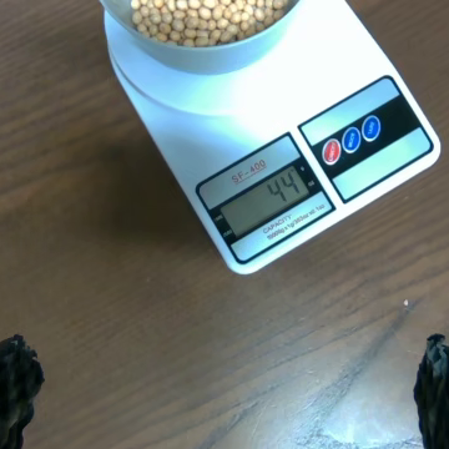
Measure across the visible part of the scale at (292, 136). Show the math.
Physical size ≈ 15.0 cm
Edges: (162, 154), (367, 32)
Size in the image = √((367 - 162)² + (154 - 32)²) = 239 px
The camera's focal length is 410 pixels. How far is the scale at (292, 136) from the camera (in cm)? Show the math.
Distance = focal length · physical size / size in the image = 410 · 15.0 / 239 = 25.7 cm
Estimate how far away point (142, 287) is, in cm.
25.7
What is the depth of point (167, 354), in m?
0.25
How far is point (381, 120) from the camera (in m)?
0.25
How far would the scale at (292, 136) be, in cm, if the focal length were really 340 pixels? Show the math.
Distance = focal length · physical size / size in the image = 340 · 15.0 / 239 = 21.3 cm
